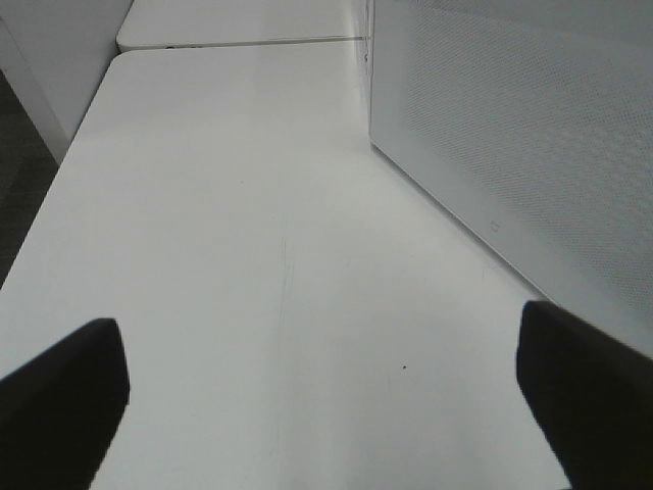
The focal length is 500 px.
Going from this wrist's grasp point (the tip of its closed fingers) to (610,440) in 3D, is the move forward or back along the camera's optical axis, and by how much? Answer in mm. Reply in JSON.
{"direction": "back", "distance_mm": 32}

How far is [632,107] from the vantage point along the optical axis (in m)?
0.274

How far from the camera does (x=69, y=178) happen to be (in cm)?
54.7

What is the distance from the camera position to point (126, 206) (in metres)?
0.512

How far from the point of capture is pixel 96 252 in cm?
47.4

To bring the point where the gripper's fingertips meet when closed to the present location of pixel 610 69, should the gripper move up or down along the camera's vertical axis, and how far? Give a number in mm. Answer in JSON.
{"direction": "up", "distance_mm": 115}

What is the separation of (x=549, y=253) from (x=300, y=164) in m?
0.266

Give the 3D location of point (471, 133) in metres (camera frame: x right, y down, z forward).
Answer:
(0.115, -0.070, 0.396)

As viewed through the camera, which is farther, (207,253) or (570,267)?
(207,253)

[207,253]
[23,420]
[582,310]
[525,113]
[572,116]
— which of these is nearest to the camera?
[23,420]

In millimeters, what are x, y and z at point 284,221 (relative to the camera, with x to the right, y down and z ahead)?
(-39, -2, 487)

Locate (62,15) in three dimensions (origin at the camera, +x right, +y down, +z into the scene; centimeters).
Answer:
(-30.4, -24.1, 59.1)

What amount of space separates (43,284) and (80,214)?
8.4 centimetres

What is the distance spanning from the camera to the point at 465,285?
0.427 metres

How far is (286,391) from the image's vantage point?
372mm

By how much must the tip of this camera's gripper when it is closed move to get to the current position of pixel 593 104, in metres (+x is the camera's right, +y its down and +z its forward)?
(0.155, -0.100, 0.173)

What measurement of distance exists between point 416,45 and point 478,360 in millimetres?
252

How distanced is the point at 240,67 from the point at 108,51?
194mm

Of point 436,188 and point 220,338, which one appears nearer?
point 220,338

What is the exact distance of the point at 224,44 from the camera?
0.719 metres

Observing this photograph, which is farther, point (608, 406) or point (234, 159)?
point (234, 159)

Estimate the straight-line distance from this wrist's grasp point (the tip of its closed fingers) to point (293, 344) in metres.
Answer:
0.286

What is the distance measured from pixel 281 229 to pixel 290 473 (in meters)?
0.217

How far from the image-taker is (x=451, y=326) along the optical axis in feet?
1.318

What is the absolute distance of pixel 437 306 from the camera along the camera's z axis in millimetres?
414

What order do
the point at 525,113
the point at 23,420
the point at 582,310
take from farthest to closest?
the point at 582,310 > the point at 525,113 > the point at 23,420

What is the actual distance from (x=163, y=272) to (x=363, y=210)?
195 mm
